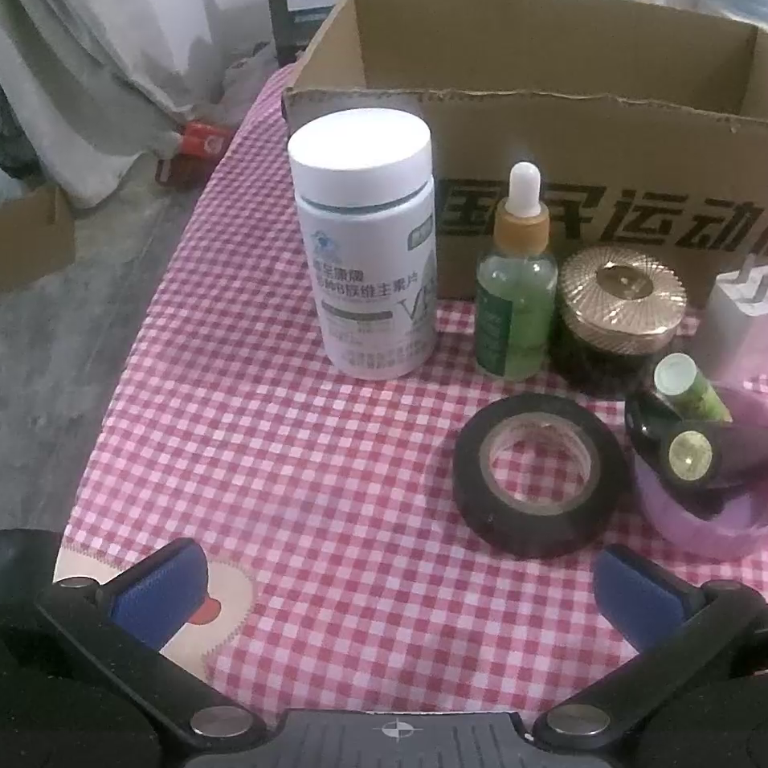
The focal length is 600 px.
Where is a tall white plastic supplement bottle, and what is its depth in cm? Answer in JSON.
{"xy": [369, 247], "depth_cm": 21.0}
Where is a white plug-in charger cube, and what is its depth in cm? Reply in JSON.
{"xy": [753, 327], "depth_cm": 22.5}
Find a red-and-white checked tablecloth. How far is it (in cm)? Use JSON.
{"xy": [319, 455], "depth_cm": 24.4}
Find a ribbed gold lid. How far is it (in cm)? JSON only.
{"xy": [620, 323], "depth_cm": 22.5}
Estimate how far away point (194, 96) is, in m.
1.24
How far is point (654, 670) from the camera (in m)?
0.07
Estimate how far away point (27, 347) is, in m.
0.98
